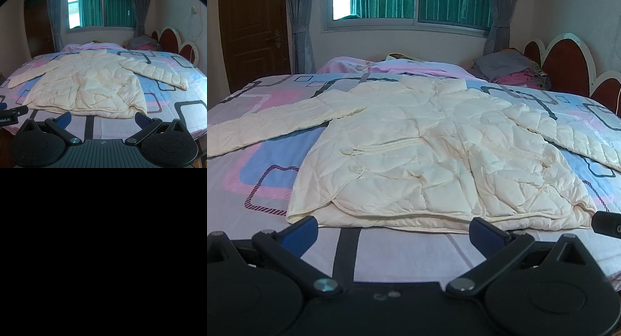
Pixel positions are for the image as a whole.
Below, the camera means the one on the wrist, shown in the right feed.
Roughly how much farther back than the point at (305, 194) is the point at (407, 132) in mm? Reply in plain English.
It's 149 mm farther away.

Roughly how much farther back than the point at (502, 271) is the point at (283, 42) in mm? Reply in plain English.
It's 1552 mm farther away.

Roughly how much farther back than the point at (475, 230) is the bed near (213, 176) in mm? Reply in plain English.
It's 190 mm farther away.

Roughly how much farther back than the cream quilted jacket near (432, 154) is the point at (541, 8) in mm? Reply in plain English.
It's 1159 mm farther away.

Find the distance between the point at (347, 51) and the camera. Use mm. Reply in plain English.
Maybe 1818 mm.

